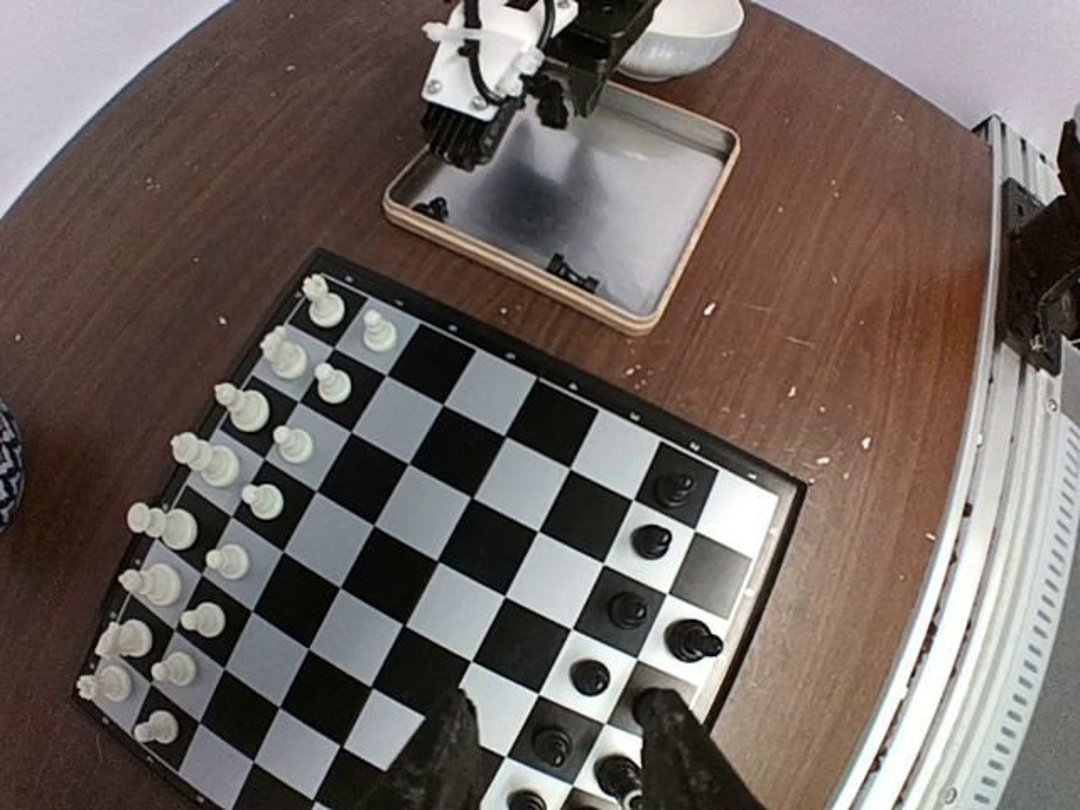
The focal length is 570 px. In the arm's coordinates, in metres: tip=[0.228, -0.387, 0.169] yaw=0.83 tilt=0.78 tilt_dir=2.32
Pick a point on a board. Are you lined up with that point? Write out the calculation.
Board: pixel (448, 549)
Going straight down, the gripper lands at: (533, 664)
Error right in the picture ≈ -0.037 m
Error up in the picture ≈ 0.048 m
Picture right, in the arm's axes = (cos(yaw), sin(yaw)) = (cos(0.83), sin(0.83)) = (0.675, 0.738)
Picture up, in the arm's axes = (-sin(yaw), cos(yaw)) = (-0.738, 0.675)
Move = error right × picture right + error up × picture up = -0.037 × (0.675, 0.738) + 0.048 × (-0.738, 0.675) = (-0.060, 0.005) m
Goal = tip + move = (0.228, -0.387) + (-0.060, 0.005) = (0.168, -0.382) m
Length of the move = √((-0.060)² + 0.005²) = 0.060 m
Lined up (within 0.02 m)? 0.060 ≥ 0.02, so no
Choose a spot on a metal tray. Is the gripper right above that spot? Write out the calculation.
Metal tray: pixel (613, 193)
Going straight down, the gripper lands at: (533, 664)
Error right in the picture ≈ 0.044 m
Error up in the picture ≈ 0.259 m
Picture right, in the arm's axes = (cos(yaw), sin(yaw)) = (cos(0.83), sin(0.83)) = (0.675, 0.738)
Picture up, in the arm's axes = (-sin(yaw), cos(yaw)) = (-0.738, 0.675)
Move = error right × picture right + error up × picture up = 0.044 × (0.675, 0.738) + 0.259 × (-0.738, 0.675) = (-0.161, 0.207) m
Goal = tip + move = (0.228, -0.387) + (-0.161, 0.207) = (0.067, -0.180) m
Length of the move = √((-0.161)² + 0.207²) = 0.262 m
Lined up (within 0.02 m)? 0.262 ≥ 0.02, so no
